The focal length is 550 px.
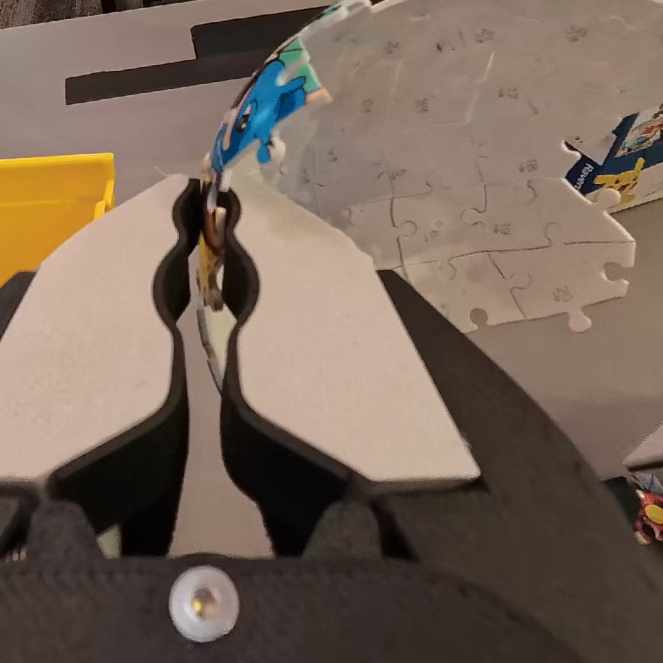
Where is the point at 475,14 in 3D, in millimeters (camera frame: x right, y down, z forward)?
(35, -80, 135)

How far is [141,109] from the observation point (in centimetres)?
43.4

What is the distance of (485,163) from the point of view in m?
0.17

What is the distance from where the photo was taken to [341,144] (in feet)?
0.51

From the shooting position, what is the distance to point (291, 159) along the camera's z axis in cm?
14.6

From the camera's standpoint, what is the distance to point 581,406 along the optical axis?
317 mm

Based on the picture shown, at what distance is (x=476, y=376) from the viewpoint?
84 millimetres

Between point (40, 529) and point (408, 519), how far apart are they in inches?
1.54

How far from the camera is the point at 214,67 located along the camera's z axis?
0.48m

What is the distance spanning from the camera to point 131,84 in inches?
17.95

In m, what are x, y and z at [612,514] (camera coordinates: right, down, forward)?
(0.028, 0.018, 0.073)

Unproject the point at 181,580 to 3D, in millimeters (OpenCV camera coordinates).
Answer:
(-15, 22, 55)

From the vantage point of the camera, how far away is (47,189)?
254 mm
